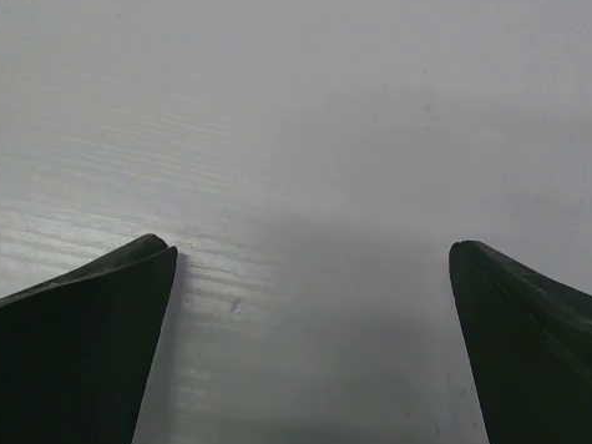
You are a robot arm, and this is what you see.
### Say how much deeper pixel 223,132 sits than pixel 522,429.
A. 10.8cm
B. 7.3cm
B.

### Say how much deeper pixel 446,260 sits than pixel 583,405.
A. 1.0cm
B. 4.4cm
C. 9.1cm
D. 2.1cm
C.

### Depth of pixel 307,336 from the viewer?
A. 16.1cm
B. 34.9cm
A.

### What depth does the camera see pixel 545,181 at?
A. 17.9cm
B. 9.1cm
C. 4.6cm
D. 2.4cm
A.

